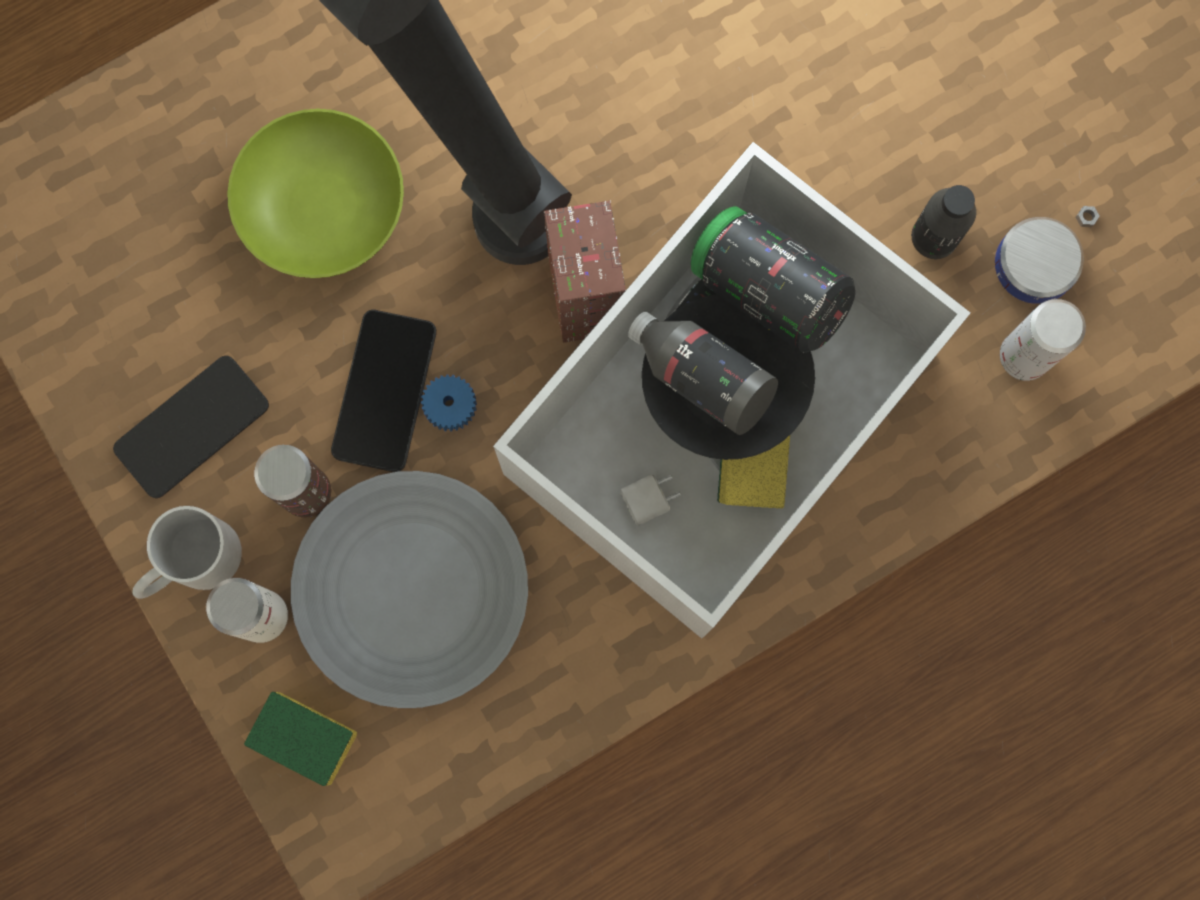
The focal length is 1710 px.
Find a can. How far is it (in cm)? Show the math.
Location: (246, 610)
Edge pixels: (236, 636), (258, 585)
Span in the image = √((258 − 236)² + (636 − 585)²) = 56 px
Actual span ≈ 5.0 cm
Distance from the camera = focal length × actual span / span in the image = 1710 × 5.0 / 56 = 152.7 cm
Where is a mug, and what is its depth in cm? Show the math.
Location: (189, 551)
Edge pixels: (148, 553), (239, 542)
Span in the image = √((239 − 148)² + (553 − 542)²) = 92 px
Actual span ≈ 8.8 cm
Distance from the camera = focal length × actual span / span in the image = 1710 × 8.8 / 92 = 163.6 cm
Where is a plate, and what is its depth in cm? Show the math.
Location: (409, 589)
Edge pixels: (291, 589), (527, 589)
Span in the image = 527 − 291 = 236 px
Actual span ≈ 23.4 cm
Distance from the camera = focal length × actual span / span in the image = 1710 × 23.4 / 236 = 169.6 cm
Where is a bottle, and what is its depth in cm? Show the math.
Location: (944, 222)
Edge pixels: (925, 208), (965, 234)
Span in the image = √((965 − 925)² + (234 − 208)²) = 48 px
Actual span ≈ 4.7 cm
Distance from the camera = focal length × actual span / span in the image = 1710 × 4.7 / 48 = 167.4 cm
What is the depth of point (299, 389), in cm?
175.3
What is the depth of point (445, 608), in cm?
171.2
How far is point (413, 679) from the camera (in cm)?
169.2
